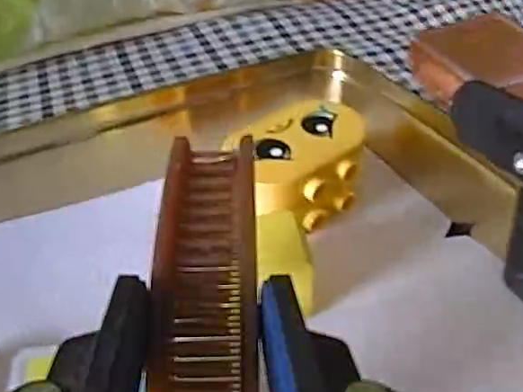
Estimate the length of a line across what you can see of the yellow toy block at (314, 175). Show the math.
Actual size ≈ 4.9 cm
Edges: (281, 108), (334, 214)
Apparent size = √((334 - 281)² + (214 - 108)²) = 119 px
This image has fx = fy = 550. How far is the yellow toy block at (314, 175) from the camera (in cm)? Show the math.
Distance = focal length × actual size / apparent size = 550 × 4.9 / 119 = 22.6 cm
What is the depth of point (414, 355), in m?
0.164
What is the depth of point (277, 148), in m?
0.211
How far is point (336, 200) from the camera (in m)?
0.213
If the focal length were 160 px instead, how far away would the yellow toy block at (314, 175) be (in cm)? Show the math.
Distance = focal length × actual size / apparent size = 160 × 4.9 / 119 = 6.6 cm
